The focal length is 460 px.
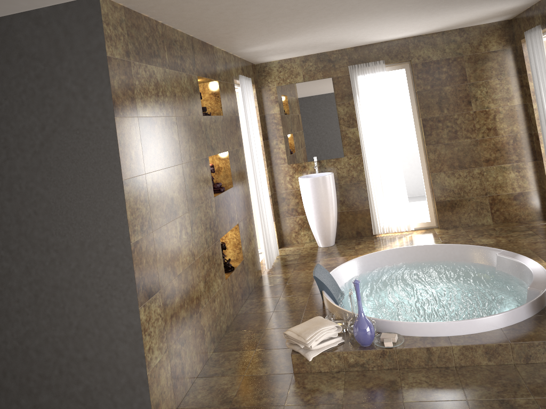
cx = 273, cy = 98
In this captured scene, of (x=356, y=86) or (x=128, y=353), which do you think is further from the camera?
(x=356, y=86)

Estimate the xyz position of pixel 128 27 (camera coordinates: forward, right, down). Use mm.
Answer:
(2940, -924, -452)

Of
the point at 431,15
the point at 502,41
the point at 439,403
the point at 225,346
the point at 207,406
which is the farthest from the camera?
the point at 502,41

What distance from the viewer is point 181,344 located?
297cm

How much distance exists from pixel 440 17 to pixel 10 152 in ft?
13.7

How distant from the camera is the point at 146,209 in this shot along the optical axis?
281 centimetres

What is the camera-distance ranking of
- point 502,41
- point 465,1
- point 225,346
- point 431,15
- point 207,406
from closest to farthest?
1. point 207,406
2. point 225,346
3. point 465,1
4. point 431,15
5. point 502,41

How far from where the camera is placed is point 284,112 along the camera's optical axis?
6.30 metres

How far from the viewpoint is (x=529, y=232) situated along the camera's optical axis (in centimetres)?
520

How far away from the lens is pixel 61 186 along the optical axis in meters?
2.67

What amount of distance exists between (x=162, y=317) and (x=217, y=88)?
2.33m

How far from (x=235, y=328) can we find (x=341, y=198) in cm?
267

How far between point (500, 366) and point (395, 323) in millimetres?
631

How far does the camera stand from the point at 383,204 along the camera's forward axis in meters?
5.96

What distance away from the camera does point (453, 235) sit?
18.1 feet

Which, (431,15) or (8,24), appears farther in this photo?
(431,15)

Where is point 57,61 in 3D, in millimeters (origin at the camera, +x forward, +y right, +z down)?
(2698, -1260, -218)

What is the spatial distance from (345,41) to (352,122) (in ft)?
3.79

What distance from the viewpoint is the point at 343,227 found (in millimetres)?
6096

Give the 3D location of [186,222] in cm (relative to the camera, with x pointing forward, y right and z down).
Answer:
(334, -63, 90)

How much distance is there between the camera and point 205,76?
425 cm

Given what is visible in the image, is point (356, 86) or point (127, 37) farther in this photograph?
point (356, 86)

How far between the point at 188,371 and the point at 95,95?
6.24ft
